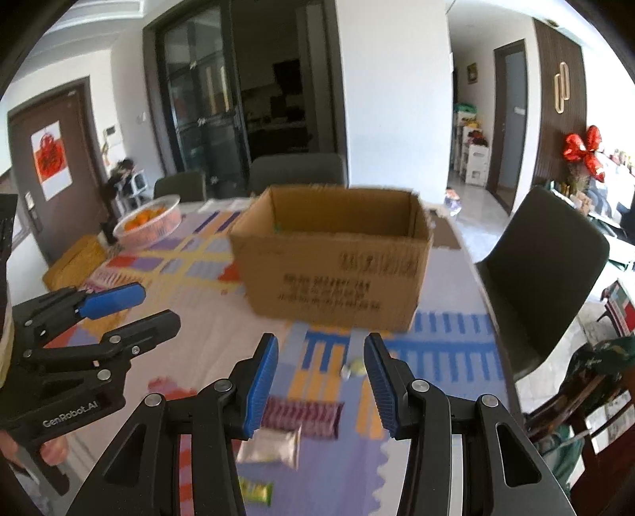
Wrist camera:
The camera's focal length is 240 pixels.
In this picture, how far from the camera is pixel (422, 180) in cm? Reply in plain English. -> The camera is 128.1 centimetres from pixel (422, 180).
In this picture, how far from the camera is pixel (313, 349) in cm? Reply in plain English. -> The camera is 31.3 centimetres from pixel (313, 349).
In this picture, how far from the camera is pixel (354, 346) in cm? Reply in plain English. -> The camera is 31.2 centimetres from pixel (354, 346).
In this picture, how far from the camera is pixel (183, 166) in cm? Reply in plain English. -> The camera is 168.3 centimetres from pixel (183, 166).
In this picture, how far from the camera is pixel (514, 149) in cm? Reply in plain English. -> The camera is 209.1 centimetres from pixel (514, 149).
